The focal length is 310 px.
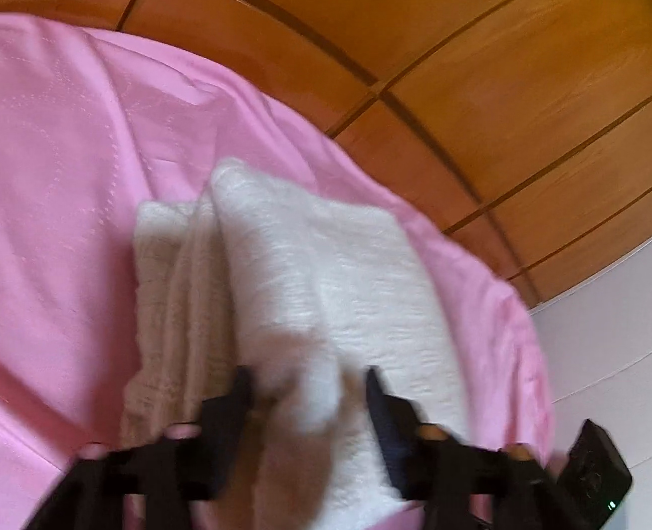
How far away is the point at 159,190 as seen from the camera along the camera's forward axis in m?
0.214

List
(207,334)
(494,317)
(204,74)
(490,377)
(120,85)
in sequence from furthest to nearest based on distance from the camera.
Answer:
(494,317), (490,377), (204,74), (120,85), (207,334)

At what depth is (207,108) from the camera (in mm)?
315

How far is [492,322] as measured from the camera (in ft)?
2.343

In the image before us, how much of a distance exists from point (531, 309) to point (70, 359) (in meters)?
1.416

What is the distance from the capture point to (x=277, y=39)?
1.158 feet

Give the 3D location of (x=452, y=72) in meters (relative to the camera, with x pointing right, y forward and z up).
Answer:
(0.208, 0.400, 0.318)

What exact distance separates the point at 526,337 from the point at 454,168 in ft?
2.245

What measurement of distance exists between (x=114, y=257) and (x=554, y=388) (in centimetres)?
136.0

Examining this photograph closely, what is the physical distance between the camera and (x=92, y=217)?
16.4cm

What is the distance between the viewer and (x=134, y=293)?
169 millimetres

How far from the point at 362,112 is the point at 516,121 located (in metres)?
0.308

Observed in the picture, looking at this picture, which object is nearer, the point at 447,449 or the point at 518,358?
the point at 447,449

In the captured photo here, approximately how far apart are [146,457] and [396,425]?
0.232 feet

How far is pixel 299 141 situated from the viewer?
437mm

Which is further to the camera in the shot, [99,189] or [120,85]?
[120,85]

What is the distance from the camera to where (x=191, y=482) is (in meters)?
0.055

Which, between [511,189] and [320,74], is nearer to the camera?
[320,74]

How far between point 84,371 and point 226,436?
119mm

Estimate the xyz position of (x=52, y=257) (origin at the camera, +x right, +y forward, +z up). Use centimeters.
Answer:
(-16.5, 13.3, 1.0)

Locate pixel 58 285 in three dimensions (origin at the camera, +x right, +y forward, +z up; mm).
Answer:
(-157, 131, -7)

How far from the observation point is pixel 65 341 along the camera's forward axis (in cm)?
12.2

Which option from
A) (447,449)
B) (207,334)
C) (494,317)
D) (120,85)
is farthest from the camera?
(494,317)
